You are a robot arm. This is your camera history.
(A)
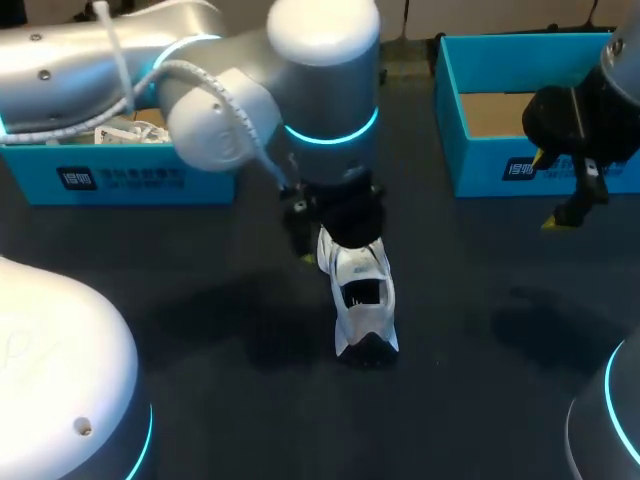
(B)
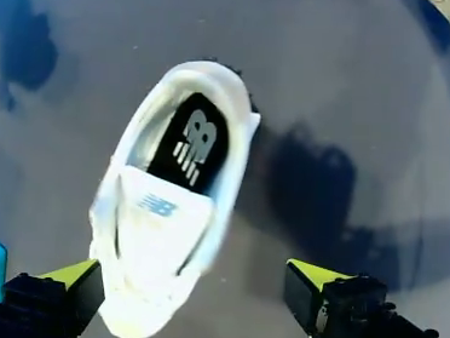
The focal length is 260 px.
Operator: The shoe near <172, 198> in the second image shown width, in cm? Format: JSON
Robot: {"answer_cm": 9.2}
